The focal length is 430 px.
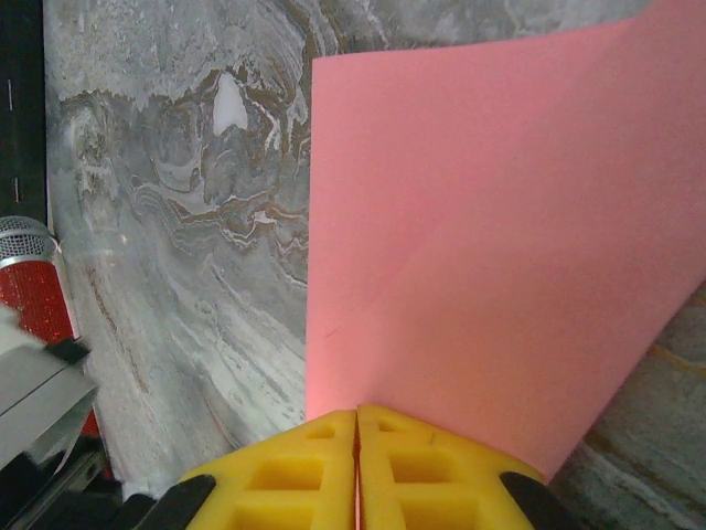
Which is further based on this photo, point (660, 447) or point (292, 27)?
point (292, 27)

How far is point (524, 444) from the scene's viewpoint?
69mm

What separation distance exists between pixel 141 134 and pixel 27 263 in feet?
0.757

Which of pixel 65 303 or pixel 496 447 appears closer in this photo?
pixel 496 447

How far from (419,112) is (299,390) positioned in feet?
0.259

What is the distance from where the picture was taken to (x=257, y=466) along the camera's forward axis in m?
0.068

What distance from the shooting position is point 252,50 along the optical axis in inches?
4.58

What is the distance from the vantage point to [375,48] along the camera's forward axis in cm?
8.5

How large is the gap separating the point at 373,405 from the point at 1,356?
94 mm

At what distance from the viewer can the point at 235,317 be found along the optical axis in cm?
14.1

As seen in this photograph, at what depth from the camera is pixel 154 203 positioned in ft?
0.603

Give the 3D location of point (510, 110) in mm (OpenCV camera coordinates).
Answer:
(24, -23, 65)

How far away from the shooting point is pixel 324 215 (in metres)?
0.099

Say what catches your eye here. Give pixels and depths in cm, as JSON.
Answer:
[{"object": "red bar", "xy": [33, 298], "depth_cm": 33.1}]

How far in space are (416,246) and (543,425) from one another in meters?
0.036

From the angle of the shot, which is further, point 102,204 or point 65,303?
point 65,303

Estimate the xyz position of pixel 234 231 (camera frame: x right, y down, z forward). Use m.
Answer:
(-0.038, -0.011, 0.135)

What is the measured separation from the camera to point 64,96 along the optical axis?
289mm
